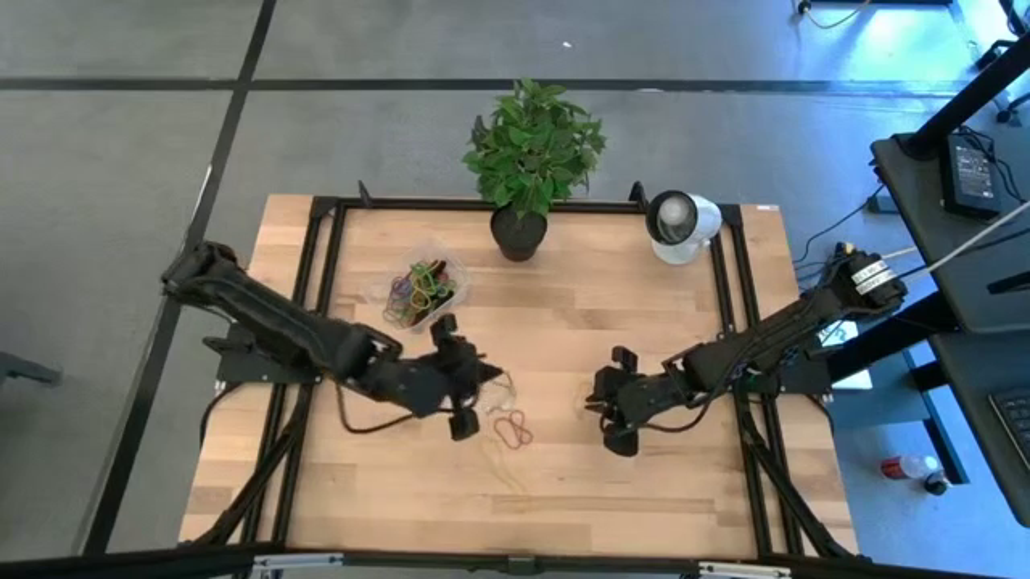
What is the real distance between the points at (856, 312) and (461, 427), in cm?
54.6
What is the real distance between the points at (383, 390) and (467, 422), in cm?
13.0
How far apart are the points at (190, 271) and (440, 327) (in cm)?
34.1
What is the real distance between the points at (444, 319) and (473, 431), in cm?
17.0
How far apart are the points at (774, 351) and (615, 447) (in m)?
0.328
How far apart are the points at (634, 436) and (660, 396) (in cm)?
15.5
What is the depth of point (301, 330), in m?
0.648
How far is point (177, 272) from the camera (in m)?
0.676
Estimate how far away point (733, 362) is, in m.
0.739
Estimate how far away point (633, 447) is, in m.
0.850
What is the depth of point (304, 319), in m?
0.653
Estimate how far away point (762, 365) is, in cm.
91.0
